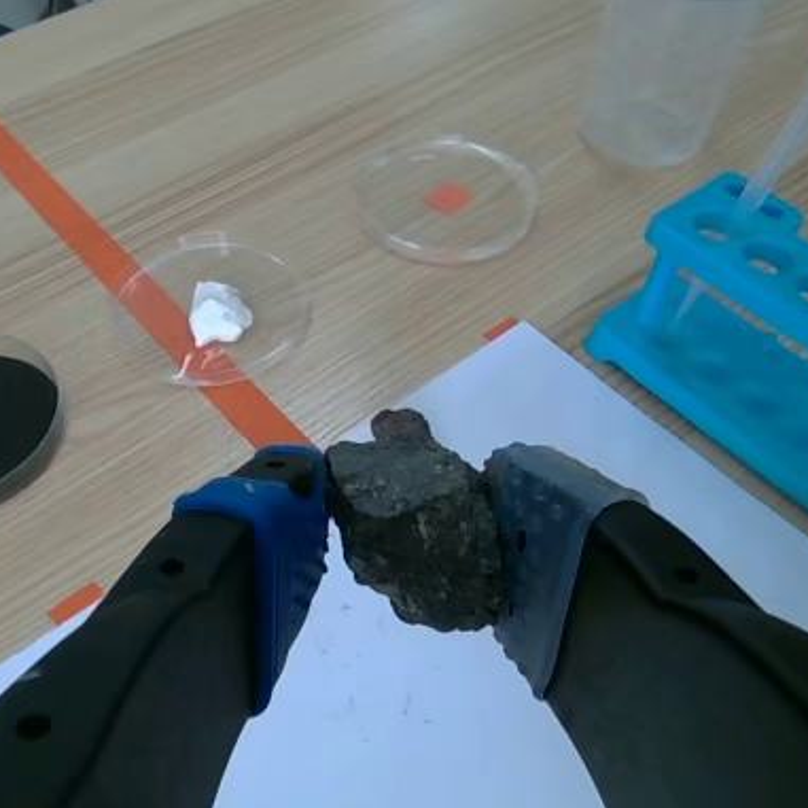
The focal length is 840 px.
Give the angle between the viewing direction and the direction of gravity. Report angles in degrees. 40
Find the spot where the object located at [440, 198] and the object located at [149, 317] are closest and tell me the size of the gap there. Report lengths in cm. 5.0
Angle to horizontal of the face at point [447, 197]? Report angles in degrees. 0
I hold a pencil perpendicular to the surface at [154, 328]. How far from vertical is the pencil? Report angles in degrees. 1
